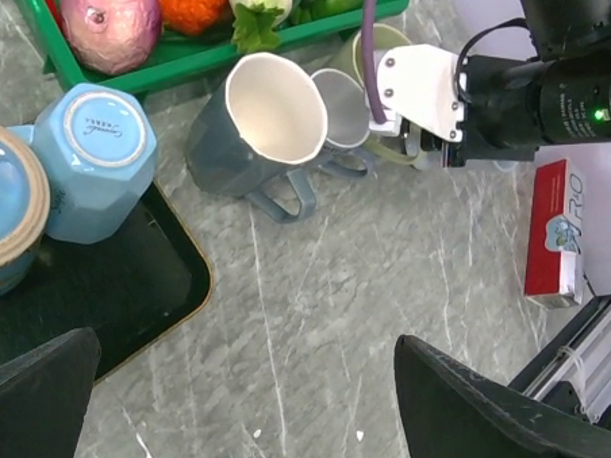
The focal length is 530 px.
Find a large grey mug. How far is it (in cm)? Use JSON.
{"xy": [258, 130], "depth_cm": 38.3}
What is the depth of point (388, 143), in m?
0.523
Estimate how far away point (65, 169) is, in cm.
30.0
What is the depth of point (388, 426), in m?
0.508
